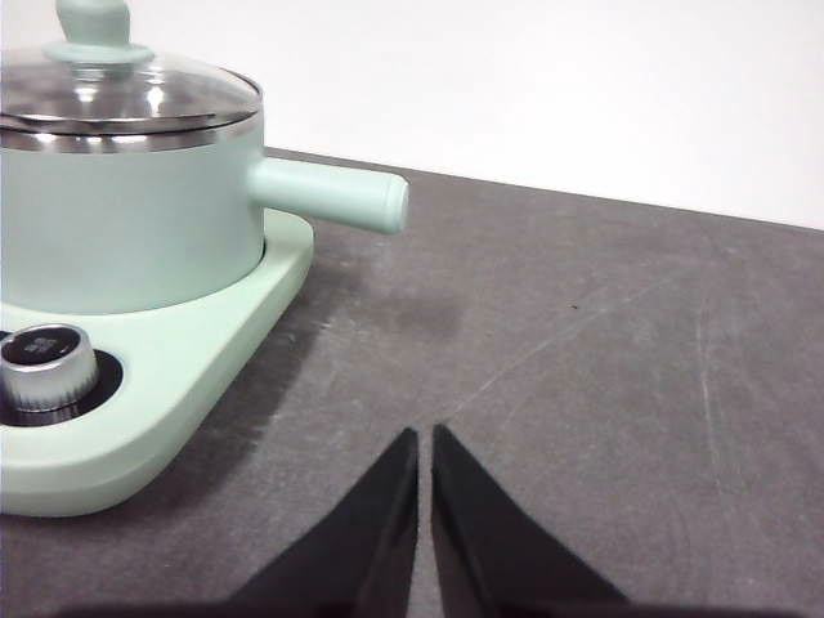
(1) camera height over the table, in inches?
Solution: About 8.6 inches
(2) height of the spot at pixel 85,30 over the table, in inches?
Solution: About 6.9 inches
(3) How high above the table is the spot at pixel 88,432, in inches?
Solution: About 2.2 inches
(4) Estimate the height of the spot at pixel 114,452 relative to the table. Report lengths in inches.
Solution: About 2.1 inches
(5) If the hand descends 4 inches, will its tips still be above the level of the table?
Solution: Yes
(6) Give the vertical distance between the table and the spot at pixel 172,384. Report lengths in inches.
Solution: About 2.2 inches
